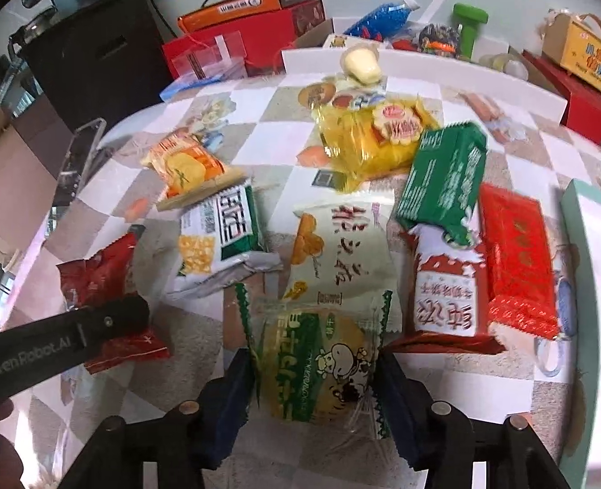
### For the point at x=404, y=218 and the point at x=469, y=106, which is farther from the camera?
The point at x=469, y=106, by depth.

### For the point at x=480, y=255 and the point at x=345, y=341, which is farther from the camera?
The point at x=480, y=255, by depth.

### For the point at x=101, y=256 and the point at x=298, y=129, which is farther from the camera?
The point at x=298, y=129, by depth.

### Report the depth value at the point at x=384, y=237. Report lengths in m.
It's roughly 0.149 metres from the lens.

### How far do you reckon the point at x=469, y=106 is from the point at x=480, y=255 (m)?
I get 0.211 metres.

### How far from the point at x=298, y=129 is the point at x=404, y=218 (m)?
The distance is about 0.143 metres.

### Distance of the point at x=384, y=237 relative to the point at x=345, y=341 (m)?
~0.072 metres

